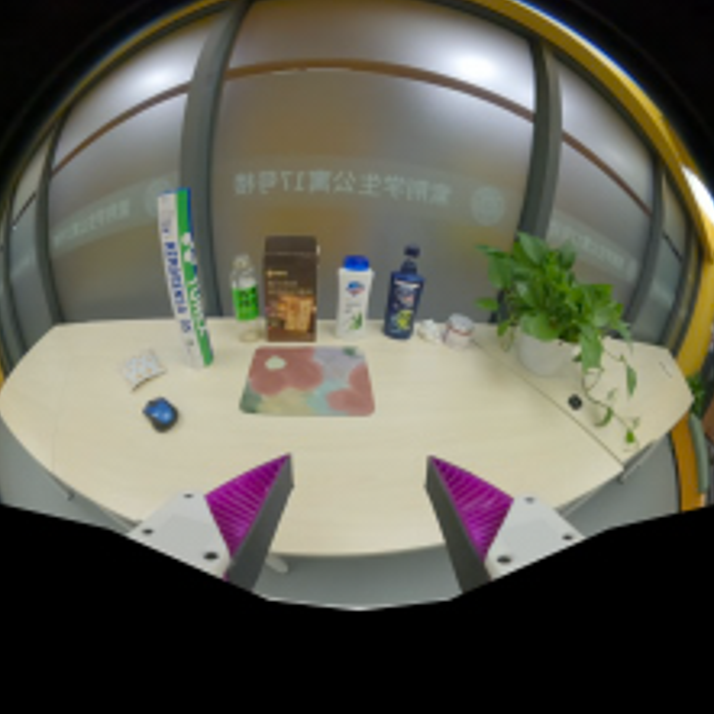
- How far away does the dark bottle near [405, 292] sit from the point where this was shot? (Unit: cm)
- Maybe 64.1 centimetres.
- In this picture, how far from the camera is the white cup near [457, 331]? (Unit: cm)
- It's about 69.0 centimetres away.
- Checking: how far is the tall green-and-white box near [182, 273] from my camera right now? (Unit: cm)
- It's 43.1 centimetres away.
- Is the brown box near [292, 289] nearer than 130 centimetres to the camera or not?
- yes
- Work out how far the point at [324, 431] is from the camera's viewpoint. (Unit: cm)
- The point at [324, 431] sits about 48.0 centimetres away.
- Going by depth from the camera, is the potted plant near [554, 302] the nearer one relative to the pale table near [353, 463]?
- no
